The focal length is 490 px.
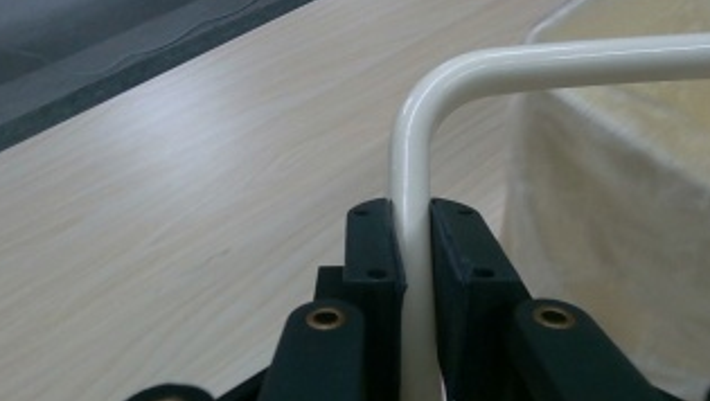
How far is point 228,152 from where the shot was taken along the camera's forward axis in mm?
372

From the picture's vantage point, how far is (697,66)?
0.113 metres

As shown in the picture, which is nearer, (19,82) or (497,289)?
(497,289)

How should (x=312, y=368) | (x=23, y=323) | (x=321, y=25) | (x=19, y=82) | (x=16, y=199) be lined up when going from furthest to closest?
(x=19, y=82), (x=321, y=25), (x=16, y=199), (x=23, y=323), (x=312, y=368)

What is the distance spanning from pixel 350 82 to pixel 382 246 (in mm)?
334

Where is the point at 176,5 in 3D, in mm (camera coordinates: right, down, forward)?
(-619, -679, 1712)

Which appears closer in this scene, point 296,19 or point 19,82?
point 296,19

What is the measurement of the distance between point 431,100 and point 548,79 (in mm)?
31

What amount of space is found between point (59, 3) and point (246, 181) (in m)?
1.885

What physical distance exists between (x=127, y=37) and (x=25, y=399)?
1601mm

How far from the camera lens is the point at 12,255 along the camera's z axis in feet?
1.094

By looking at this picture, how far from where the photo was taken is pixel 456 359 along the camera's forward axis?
0.077m

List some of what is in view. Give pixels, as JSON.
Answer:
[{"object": "bin", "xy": [681, 215]}]

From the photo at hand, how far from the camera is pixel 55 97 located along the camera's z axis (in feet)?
4.835

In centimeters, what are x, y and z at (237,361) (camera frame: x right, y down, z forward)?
(-6.6, 9.1, 27.6)

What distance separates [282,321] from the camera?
11.32 inches

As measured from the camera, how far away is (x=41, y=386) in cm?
27.8

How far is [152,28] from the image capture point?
5.378 ft
